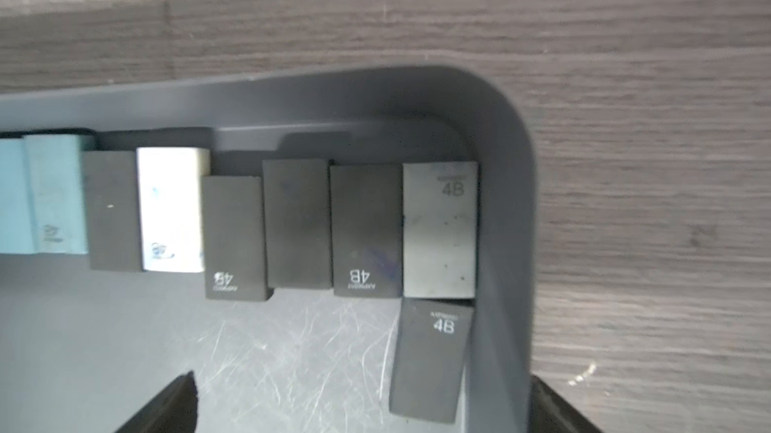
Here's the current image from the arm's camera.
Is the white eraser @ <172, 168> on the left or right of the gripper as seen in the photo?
For the white eraser @ <172, 168>, it's left.

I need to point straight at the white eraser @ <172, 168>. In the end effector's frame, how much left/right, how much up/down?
You'd move 7.1 centimetres left and 4.3 centimetres up.

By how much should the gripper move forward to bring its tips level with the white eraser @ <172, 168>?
Still 5.1 centimetres.

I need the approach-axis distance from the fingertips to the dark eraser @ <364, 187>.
4.2 centimetres ahead.

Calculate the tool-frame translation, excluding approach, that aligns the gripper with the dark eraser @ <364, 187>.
It's 0.1 centimetres left and 4.0 centimetres up.

